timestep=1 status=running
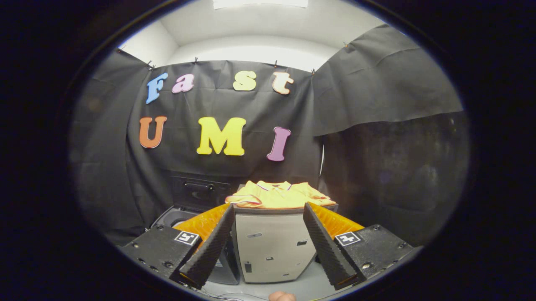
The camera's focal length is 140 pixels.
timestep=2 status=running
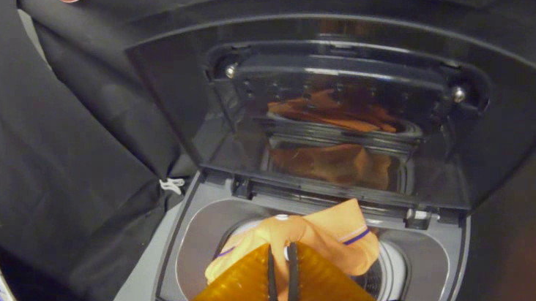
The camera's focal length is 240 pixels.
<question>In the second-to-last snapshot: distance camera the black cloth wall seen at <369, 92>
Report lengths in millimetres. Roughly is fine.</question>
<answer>514 mm</answer>
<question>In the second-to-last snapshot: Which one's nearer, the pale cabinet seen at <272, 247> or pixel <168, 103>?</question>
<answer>the pale cabinet seen at <272, 247></answer>
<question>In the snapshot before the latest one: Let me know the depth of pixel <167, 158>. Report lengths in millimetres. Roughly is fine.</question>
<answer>851 mm</answer>
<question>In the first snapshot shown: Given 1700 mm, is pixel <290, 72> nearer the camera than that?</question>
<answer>yes</answer>
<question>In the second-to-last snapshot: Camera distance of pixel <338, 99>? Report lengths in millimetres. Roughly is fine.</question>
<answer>762 mm</answer>
